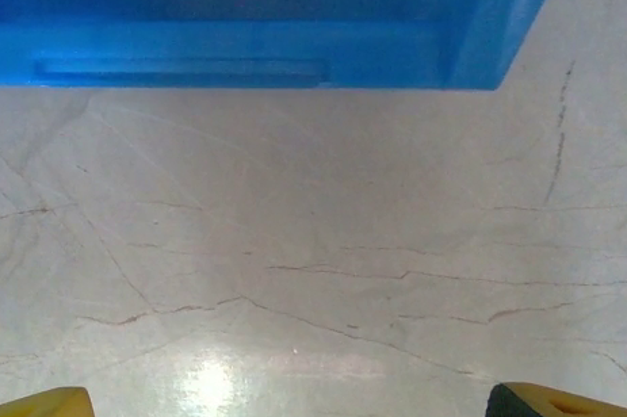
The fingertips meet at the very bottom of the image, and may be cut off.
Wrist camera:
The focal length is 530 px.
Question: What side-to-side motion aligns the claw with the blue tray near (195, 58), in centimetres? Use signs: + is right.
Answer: -2.3

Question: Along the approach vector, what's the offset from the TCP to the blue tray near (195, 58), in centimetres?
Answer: 6.4

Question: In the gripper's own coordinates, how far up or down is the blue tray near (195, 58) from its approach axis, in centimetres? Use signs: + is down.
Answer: -5.0

